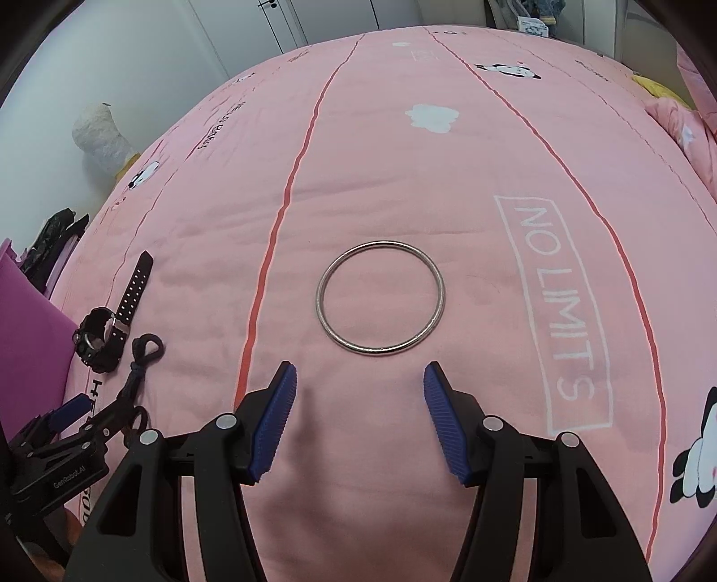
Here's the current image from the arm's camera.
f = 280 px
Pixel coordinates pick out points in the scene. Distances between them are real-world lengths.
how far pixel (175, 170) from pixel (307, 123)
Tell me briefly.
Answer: Looks like 249 millimeters.
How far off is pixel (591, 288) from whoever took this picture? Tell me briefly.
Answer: Close to 120 millimeters.
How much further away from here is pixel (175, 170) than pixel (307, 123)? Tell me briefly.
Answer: Looks like 55 millimeters.
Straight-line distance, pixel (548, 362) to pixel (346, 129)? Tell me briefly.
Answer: Somewhere around 287 millimeters.
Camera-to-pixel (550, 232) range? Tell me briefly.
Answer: 144 millimeters, roughly.
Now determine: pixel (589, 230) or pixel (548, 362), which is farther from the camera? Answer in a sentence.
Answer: The more distant is pixel (589, 230).
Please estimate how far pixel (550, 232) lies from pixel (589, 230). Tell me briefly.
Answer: Roughly 37 millimeters.
